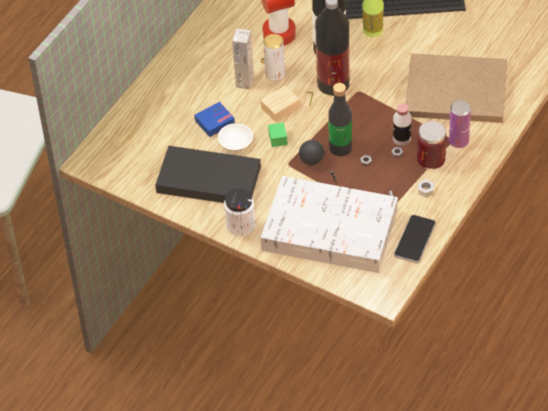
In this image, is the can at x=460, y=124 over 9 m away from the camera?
no

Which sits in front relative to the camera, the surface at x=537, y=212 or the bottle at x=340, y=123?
the bottle at x=340, y=123

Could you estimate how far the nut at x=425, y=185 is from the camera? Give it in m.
5.03 m

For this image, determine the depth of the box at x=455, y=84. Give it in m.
5.22 m

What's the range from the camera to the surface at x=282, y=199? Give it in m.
4.96 m

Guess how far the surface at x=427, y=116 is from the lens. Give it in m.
5.17 m

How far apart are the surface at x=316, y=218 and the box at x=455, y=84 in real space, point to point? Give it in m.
0.60 m

